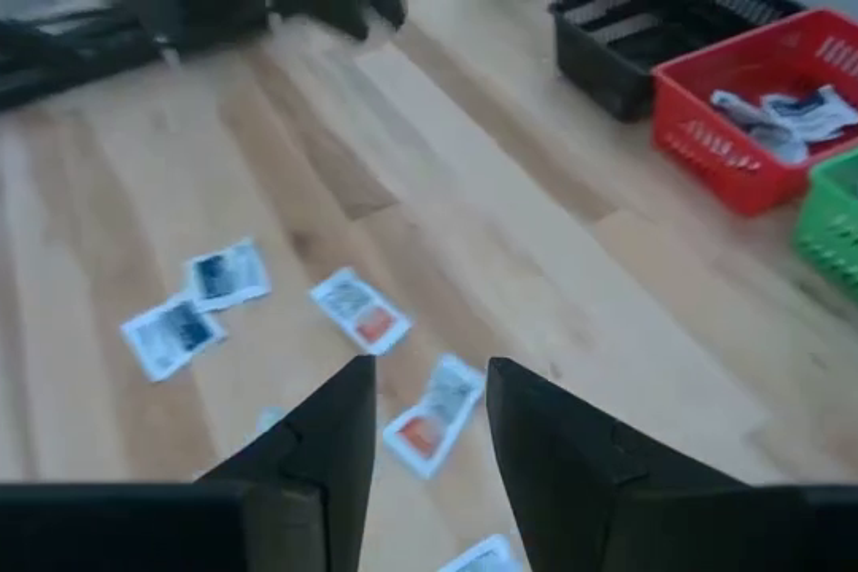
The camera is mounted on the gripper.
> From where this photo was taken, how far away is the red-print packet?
about 275 mm
